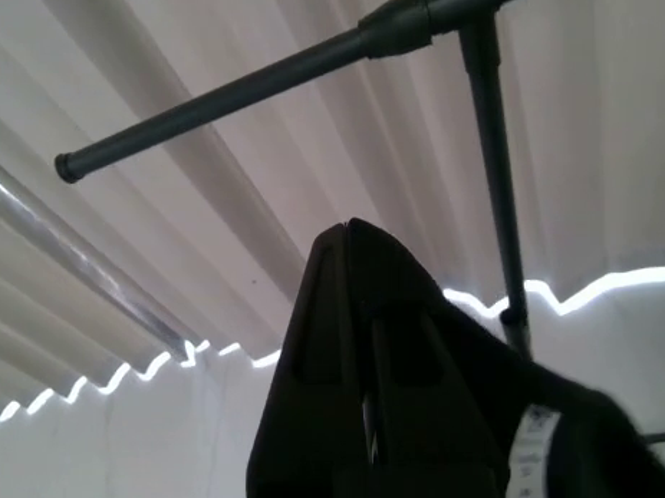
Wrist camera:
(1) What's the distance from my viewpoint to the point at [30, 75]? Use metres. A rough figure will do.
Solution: The camera is 0.75m from the point at [30, 75].
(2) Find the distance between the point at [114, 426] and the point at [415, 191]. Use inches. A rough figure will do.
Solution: Straight line: 51in.
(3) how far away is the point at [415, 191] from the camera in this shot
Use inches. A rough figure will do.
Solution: That's 40in.
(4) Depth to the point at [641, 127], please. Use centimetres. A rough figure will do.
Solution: The point at [641, 127] sits about 88cm away.
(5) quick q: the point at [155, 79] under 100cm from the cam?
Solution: yes
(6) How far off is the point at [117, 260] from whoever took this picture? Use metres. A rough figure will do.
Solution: That's 1.10m.
